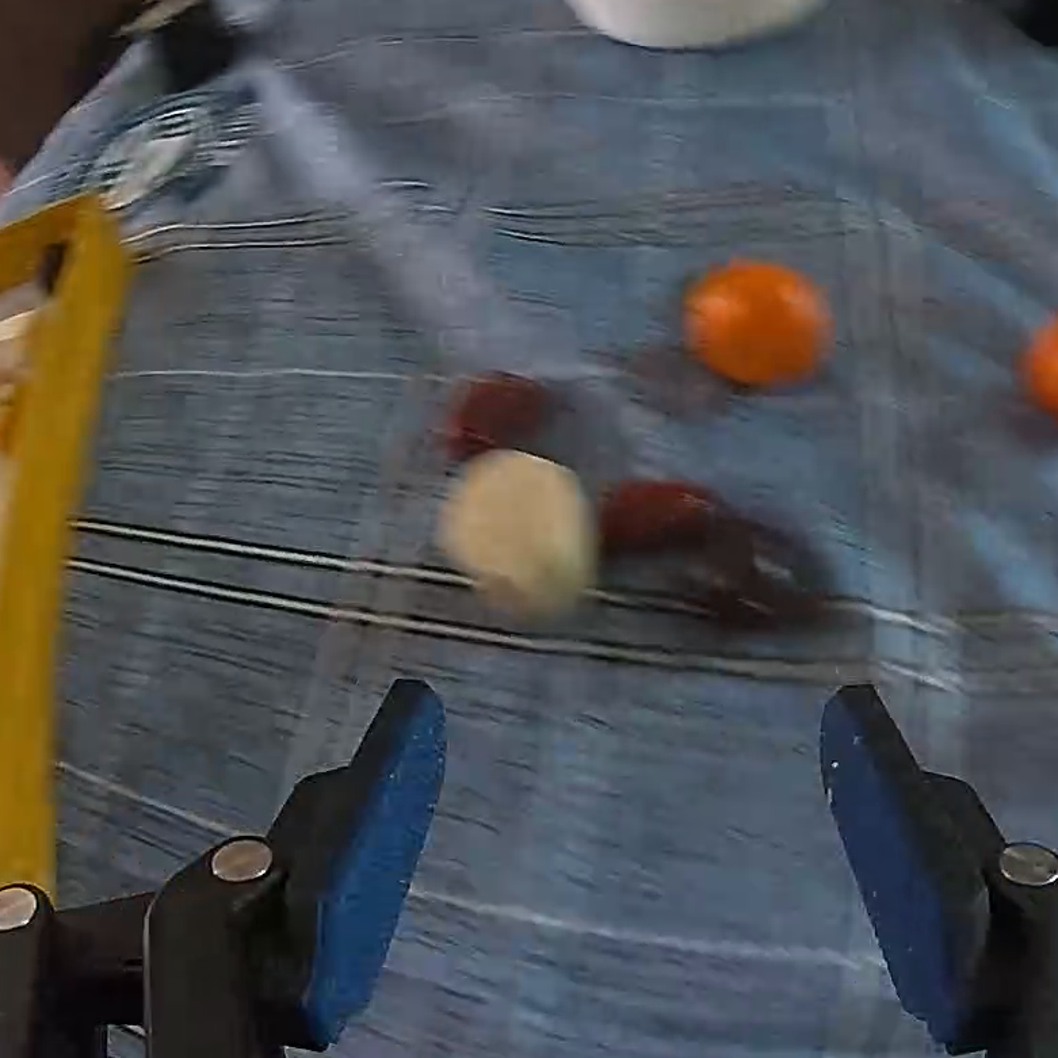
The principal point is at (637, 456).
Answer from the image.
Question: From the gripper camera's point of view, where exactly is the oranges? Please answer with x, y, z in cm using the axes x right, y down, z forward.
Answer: (3.6, -4.6, 23.4)

